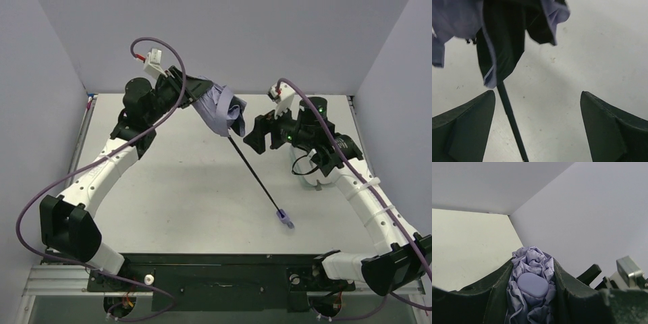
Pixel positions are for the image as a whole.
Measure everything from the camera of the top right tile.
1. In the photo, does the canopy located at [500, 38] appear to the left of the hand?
yes
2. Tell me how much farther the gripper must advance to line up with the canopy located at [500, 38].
0.4 in
